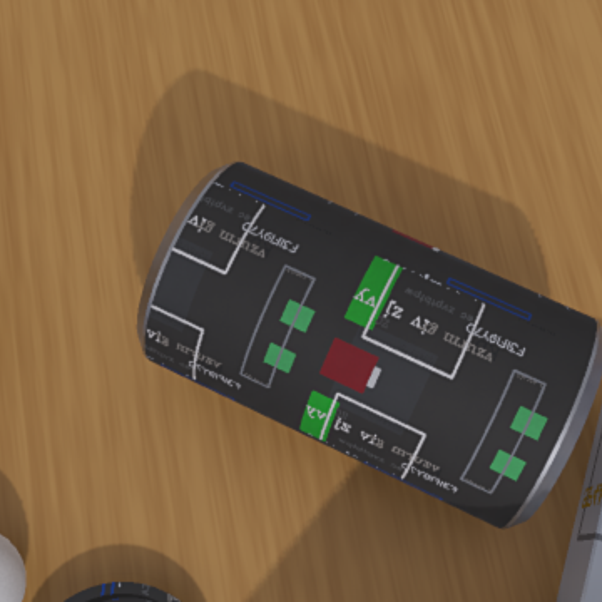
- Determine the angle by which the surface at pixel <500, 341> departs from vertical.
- 78°
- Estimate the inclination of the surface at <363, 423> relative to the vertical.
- 37°
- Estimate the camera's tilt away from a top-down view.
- 16°
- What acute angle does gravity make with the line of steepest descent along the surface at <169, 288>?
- 60°
